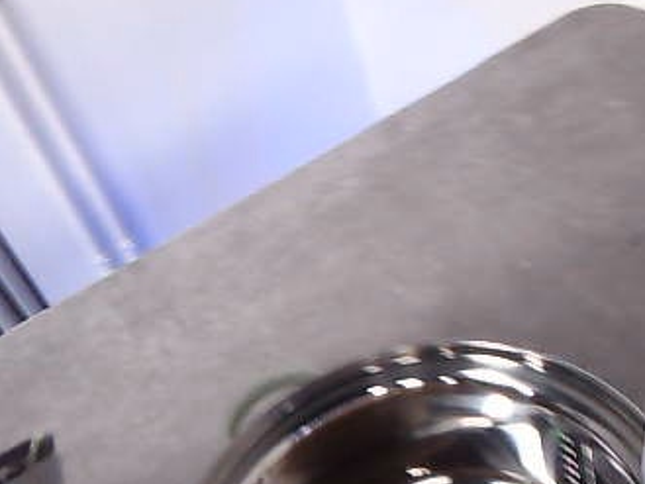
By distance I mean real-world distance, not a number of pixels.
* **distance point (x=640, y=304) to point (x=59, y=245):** 1127 mm
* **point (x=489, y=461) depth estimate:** 464 mm
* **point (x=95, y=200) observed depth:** 1519 mm
